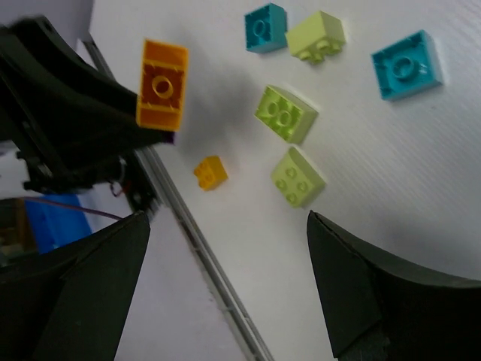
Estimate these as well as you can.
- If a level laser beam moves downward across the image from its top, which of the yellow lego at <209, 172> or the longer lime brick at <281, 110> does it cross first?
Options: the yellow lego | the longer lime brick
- the longer lime brick
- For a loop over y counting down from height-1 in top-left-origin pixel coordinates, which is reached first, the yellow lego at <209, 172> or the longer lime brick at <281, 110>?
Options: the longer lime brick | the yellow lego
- the yellow lego
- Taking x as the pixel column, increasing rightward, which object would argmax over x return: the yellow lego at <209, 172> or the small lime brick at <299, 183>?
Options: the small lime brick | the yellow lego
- the small lime brick
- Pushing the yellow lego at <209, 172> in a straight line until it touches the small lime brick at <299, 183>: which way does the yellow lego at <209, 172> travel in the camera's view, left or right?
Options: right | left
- right
